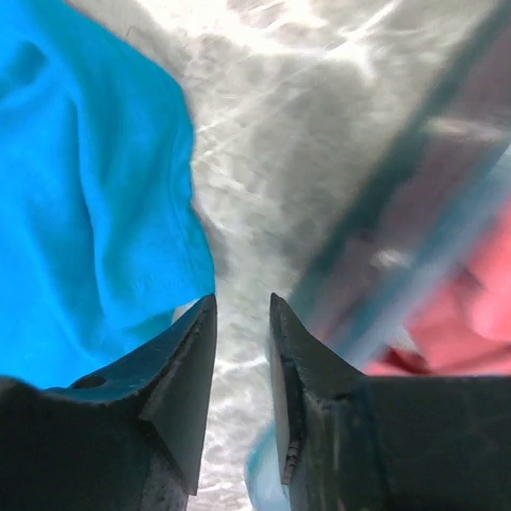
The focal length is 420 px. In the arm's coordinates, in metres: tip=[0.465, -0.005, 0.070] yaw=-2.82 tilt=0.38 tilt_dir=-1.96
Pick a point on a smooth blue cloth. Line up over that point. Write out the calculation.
Smooth blue cloth: at (58, 247)
Going straight down, the gripper lands at: (214, 223)
Offset right in the image ~ -0.070 m
Offset up in the image ~ 0.000 m
Image right, in the arm's axes = (cos(yaw), sin(yaw)) = (cos(-2.82), sin(-2.82)) = (-0.949, -0.316)
Image up, in the arm's axes = (-sin(yaw), cos(yaw)) = (0.316, -0.949)
Move = offset right * image right + offset up * image up = -0.070 * (-0.949, -0.316) + 0.000 * (0.316, -0.949) = (0.066, 0.022) m
Target = tip + move = (0.465, -0.005) + (0.066, 0.022) = (0.531, 0.017) m
Length of the move = sqrt(0.066**2 + 0.022**2) = 0.070 m
Lined up before moving (within 0.02 m)? 0.070 >= 0.02, so no
